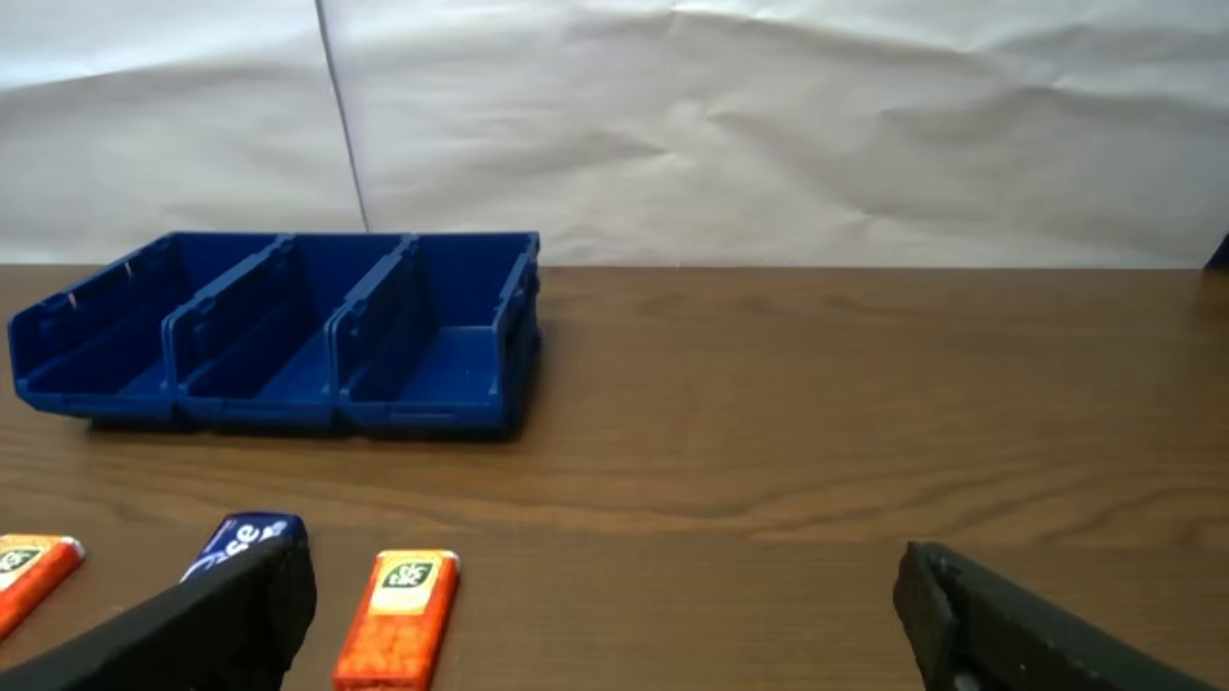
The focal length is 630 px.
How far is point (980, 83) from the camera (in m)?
0.507
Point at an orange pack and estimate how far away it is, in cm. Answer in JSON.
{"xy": [400, 615], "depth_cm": 26.5}
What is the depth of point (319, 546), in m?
0.321
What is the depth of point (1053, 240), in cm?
57.9
